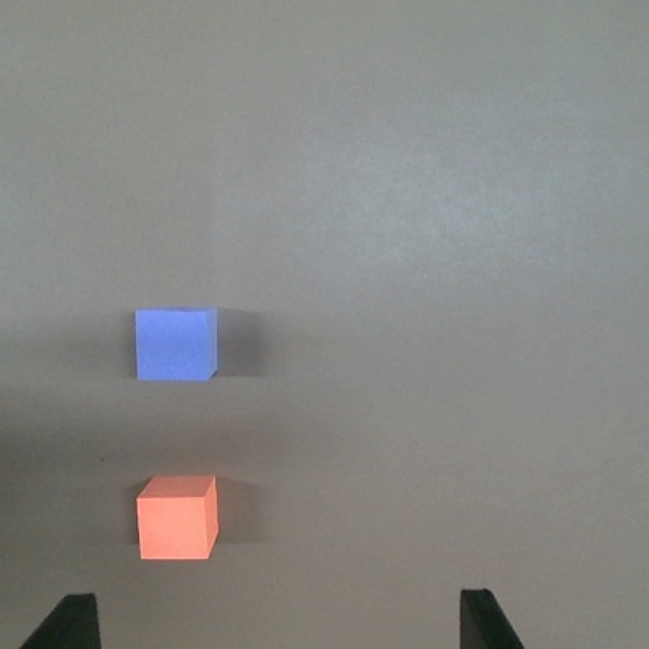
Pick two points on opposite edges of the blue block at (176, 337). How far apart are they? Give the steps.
Actual size ≈ 6.1 cm
Edges: (176, 309), (176, 380)
Size in pixels = 380 − 309 = 71 px
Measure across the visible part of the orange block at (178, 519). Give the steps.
Actual size ≈ 7.6 cm
Edges: (178, 477), (178, 557)
Size in pixels = 557 − 477 = 80 px
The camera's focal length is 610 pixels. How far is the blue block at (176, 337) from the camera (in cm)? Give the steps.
Depth = focal length × actual size / size in pixels = 610 × 6.1 / 71 = 52.4 cm
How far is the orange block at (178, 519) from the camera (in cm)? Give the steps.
Depth = focal length × actual size / size in pixels = 610 × 7.6 / 80 = 58.0 cm
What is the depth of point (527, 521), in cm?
61.8
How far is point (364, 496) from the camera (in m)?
0.614
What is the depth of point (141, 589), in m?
0.632
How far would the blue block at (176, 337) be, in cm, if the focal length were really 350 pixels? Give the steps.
Depth = focal length × actual size / size in pixels = 350 × 6.1 / 71 = 30.1 cm
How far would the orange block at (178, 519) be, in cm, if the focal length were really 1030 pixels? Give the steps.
Depth = focal length × actual size / size in pixels = 1030 × 7.6 / 80 = 97.8 cm
